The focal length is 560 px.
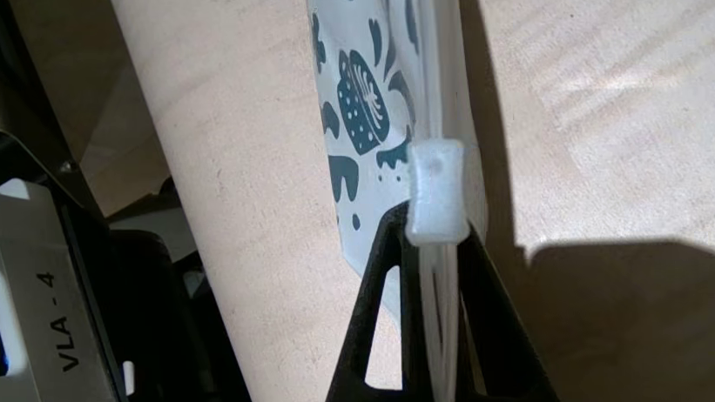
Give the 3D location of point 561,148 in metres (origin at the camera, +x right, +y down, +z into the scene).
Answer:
(0.056, -0.015, 0.154)

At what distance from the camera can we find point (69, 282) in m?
0.345

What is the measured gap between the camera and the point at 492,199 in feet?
0.521

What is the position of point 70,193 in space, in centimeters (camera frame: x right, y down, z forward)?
(-19.5, -0.5, 39.0)

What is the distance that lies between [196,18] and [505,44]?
11.0 cm

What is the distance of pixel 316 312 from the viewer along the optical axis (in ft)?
0.562

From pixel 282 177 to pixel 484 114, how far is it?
2.61 inches

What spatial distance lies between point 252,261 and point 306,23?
8.0cm

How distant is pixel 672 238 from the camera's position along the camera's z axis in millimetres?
141

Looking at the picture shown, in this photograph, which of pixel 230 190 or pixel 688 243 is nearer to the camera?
pixel 688 243

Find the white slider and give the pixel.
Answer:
[435, 190]

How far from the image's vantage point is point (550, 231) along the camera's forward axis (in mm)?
151

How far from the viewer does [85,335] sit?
13.15 inches

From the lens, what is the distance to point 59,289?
33.5 cm

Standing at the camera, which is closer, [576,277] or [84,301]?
[576,277]

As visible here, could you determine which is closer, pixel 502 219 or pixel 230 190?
pixel 502 219

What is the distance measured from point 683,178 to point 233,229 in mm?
134

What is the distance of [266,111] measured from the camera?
189 mm
